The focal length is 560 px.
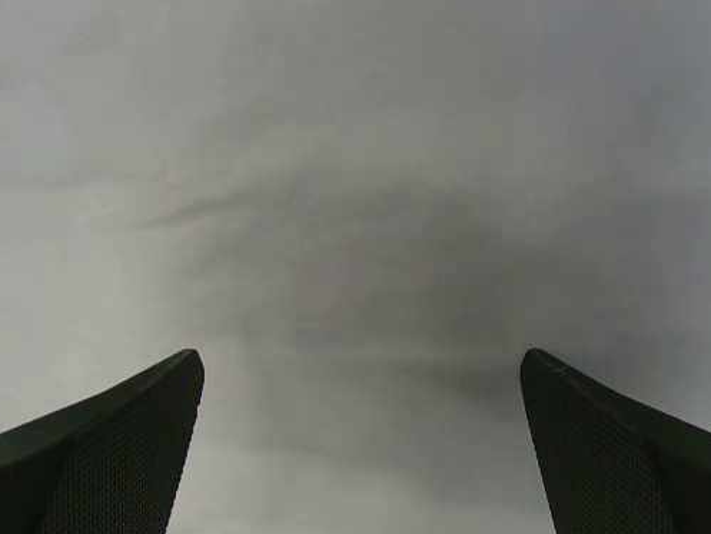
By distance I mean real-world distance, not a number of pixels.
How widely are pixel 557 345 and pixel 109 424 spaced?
10.8 cm

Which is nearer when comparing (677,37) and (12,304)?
(677,37)

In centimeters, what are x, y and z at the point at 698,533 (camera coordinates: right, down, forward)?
(4.3, 3.3, 6.7)

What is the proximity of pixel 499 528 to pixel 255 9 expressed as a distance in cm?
16.7

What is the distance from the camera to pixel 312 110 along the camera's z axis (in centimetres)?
14.1

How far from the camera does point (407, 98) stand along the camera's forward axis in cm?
13.4

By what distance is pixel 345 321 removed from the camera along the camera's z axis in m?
0.162

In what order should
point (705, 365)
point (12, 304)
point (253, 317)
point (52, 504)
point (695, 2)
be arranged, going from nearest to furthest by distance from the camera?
point (52, 504) → point (695, 2) → point (705, 365) → point (253, 317) → point (12, 304)

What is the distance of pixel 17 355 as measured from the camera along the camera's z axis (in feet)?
0.687

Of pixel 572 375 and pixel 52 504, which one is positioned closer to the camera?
pixel 52 504

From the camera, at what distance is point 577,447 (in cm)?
10.8

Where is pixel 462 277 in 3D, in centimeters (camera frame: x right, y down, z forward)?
(2.8, 0.3, 14.7)

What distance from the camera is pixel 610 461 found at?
9.3 centimetres

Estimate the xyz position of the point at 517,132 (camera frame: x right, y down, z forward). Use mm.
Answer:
(37, -31, 129)

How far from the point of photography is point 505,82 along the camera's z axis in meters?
0.126

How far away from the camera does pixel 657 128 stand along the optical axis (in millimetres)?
120

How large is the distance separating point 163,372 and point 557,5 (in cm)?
11.5

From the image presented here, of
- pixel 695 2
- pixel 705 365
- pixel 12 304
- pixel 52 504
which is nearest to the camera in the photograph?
pixel 52 504

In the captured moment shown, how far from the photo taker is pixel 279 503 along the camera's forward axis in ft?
0.659

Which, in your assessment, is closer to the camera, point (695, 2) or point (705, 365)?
point (695, 2)

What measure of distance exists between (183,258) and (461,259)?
83 mm

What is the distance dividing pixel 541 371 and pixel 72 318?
15.5cm

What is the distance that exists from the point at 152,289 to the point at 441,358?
93 millimetres
